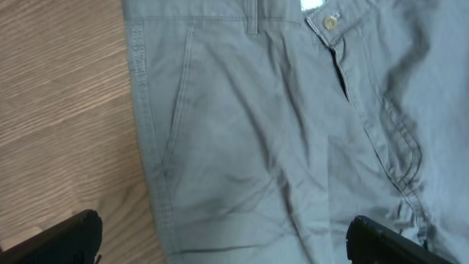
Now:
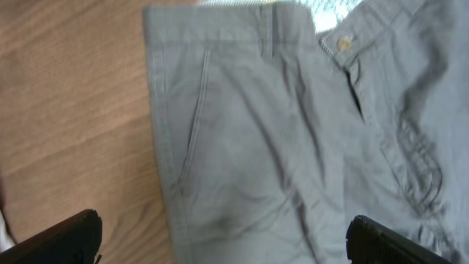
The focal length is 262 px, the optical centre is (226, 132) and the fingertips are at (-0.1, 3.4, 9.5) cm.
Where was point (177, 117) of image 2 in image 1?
[159, 96]
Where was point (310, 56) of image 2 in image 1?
[296, 34]
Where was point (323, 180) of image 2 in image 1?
[307, 160]
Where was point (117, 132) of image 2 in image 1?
[96, 112]
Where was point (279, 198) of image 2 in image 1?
[264, 179]
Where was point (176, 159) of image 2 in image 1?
[159, 140]
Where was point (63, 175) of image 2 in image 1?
[39, 158]
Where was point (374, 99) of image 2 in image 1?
[359, 79]
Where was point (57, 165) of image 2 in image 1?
[32, 148]
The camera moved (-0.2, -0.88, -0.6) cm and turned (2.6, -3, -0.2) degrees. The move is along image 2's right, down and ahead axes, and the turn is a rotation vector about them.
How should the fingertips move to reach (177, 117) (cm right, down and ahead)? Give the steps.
Same point in image 1: (159, 96)
Lens distortion: small
Corrected for the turn = (159, 96) rotated by (-2.6, 3, 0.2) degrees = (174, 108)
Shift in y = 108 - 117 = -9 px, too small to triangulate
Depth by eye ≈ 28.5 cm
Right of the camera = (x - centre x) * depth / focal length = (177 - 226) * 28.5 / 262 = -5.3 cm
Down from the camera = (y - centre y) * depth / focal length = (117 - 132) * 28.5 / 262 = -1.6 cm
Offset = (right, down, depth) - fingertips = (-5.3, -1.6, 28.5) - (-0.1, 3.4, 9.5) = (-5.2, -5.0, 19.0) cm
Is that point where the fingertips would close? no
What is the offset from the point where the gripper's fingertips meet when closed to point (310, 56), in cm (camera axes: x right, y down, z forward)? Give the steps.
Same point in image 1: (296, 34)
Lens distortion: small
Corrected for the turn = (296, 34) rotated by (-2.6, 3, 0.2) degrees = (310, 46)
Shift in y = 46 - 56 = -10 px
Pixels from centre = 46 - 132 = -86 px
Depth = (focal length * move down - pixels from centre * move ahead) / shift = (262 * (-0.88) - (-86) * (-0.6)) / (-10) = (-230.56 - 51.6) / (-10) = -282.16 / (-10) = 28.2 cm
Right of the camera ≈ 9.2 cm
Down from the camera ≈ -8.3 cm
Offset = (right, down, depth) - fingertips = (9.2, -8.3, 28.2) - (-0.1, 3.4, 9.5) = (9.3, -11.7, 18.7) cm
Is that point where the fingertips would close? no
